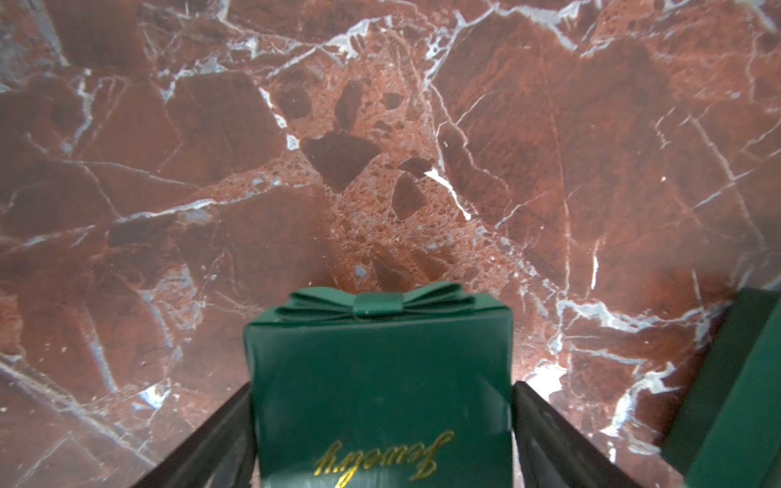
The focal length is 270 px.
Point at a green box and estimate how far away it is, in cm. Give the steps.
Position in the image: (380, 373)
Edge pixels: (251, 385), (510, 385)
Apparent size = 510 - 251 = 259 px
Actual size ~ 8.1 cm
Distance = focal length * actual size / apparent size = 270 * 8.1 / 259 = 8.4 cm
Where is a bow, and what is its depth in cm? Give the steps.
Position in the image: (315, 303)
Edge pixels: (284, 305), (474, 297)
Apparent size = sqrt((474 - 284)**2 + (305 - 297)**2) = 190 px
Actual size ~ 6.3 cm
Distance = focal length * actual size / apparent size = 270 * 6.3 / 190 = 9.0 cm
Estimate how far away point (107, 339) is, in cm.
11.9
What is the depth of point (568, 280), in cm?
12.2
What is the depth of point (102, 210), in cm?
11.7
